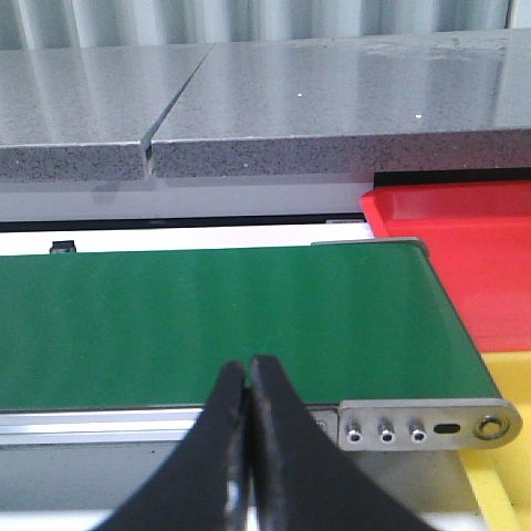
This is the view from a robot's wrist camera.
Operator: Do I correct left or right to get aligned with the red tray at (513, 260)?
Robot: My answer: right.
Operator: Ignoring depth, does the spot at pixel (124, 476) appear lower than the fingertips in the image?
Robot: Yes.
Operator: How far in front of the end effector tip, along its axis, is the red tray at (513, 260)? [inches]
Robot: Roughly 13.8 in ahead of the tips.
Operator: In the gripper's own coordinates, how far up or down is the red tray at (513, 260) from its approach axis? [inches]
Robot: It's 4.1 in down.
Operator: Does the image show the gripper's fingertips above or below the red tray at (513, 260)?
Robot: The gripper's fingertips appear below the red tray at (513, 260) in the image.
